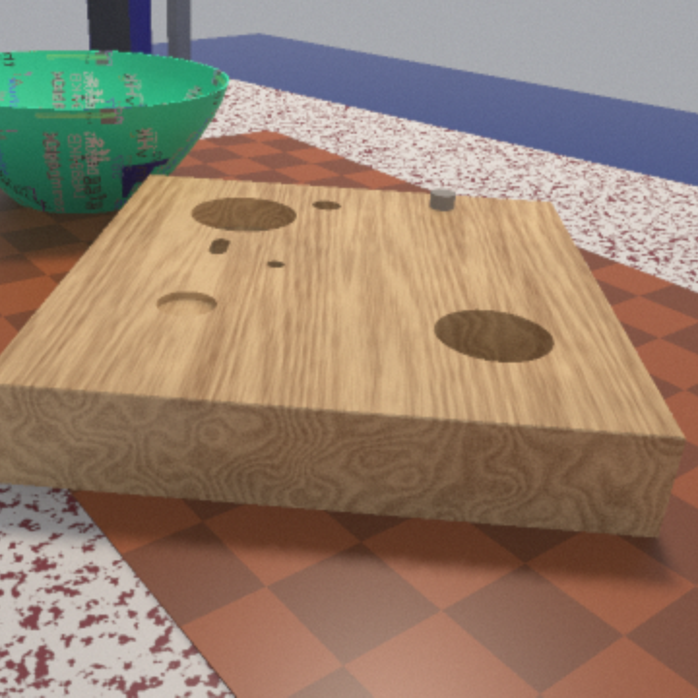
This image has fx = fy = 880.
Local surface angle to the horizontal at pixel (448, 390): 0 degrees
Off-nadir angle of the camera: 63 degrees
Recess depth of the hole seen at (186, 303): 0.3 cm
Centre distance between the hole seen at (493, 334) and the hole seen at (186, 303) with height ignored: 10.2 cm
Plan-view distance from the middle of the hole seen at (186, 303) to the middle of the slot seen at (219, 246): 5.5 cm
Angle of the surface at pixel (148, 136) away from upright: 30 degrees
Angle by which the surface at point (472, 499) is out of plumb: 0 degrees
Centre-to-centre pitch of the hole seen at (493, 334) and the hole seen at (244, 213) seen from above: 14.0 cm
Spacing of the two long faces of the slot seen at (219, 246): 0.7 cm
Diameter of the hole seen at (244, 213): 4.6 cm
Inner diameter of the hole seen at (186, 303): 2.0 cm
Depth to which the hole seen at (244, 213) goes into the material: 1.4 cm
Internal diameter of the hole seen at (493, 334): 3.8 cm
